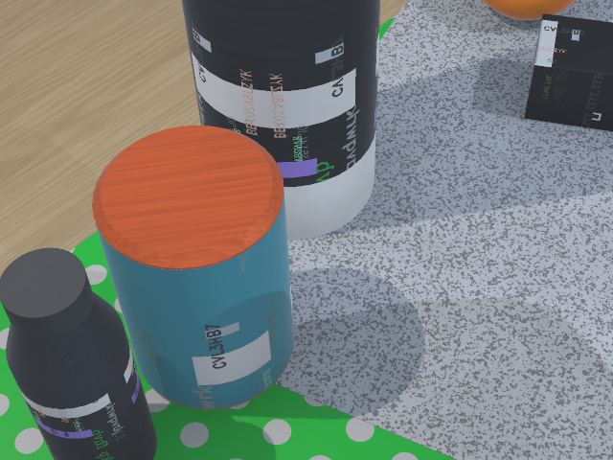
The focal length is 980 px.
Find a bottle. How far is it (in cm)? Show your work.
Pixel: (74, 361)
Endpoints: (14, 379), (129, 343)
Size in the image = √((129 - 14)² + (379 - 343)²) = 121 px
Physical size ≈ 4.2 cm
Depth = focal length · physical size / size in the image = 980 · 4.2 / 121 = 34.0 cm
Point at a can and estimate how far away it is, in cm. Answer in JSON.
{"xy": [199, 263], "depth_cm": 35.5}
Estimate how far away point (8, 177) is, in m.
1.84
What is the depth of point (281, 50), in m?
0.41
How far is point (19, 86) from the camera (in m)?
2.00
